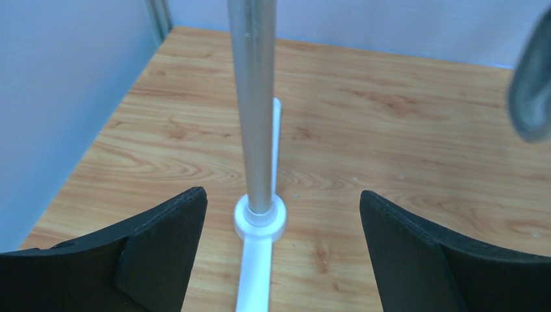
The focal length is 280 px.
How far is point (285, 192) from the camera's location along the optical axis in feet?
1.16

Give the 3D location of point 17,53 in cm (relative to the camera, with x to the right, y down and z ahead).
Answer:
(-27.8, -11.1, 29.3)

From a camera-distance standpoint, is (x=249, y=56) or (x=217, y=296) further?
(x=217, y=296)

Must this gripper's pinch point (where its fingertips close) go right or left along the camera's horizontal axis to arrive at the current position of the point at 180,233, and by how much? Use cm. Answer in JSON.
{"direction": "left", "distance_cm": 4.2}

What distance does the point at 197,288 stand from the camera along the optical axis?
280 millimetres

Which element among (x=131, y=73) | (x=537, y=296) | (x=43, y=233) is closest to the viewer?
(x=537, y=296)

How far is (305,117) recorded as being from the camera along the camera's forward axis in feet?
1.41

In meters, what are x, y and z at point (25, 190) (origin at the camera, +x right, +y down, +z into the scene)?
(-0.288, 0.035, 0.313)

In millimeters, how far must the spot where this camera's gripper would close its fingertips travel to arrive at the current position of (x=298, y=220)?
190

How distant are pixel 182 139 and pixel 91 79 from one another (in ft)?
0.51

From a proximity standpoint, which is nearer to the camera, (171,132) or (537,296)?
(537,296)

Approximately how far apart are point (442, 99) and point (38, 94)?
57.6cm

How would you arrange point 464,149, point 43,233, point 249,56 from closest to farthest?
point 249,56 → point 43,233 → point 464,149

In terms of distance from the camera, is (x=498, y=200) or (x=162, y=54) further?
(x=162, y=54)

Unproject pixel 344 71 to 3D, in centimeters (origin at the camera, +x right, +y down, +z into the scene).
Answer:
(11.5, -15.7, 50.4)

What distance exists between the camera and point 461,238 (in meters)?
0.08

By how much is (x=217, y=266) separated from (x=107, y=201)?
15.7 centimetres

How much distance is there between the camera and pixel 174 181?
353 millimetres

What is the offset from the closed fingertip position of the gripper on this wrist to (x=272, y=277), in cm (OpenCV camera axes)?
(-0.7, 10.5, 14.1)

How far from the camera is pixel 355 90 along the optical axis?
18.68 inches

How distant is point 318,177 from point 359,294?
0.14 m

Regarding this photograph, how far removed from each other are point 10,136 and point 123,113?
0.455 feet

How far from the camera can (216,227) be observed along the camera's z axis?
0.32 metres

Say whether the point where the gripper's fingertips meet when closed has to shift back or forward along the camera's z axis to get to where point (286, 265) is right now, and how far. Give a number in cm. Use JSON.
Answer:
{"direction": "forward", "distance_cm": 14.9}

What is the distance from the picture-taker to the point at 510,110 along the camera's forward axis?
0.17 metres

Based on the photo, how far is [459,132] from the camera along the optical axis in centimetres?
42.9

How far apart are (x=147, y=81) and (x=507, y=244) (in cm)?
55.3
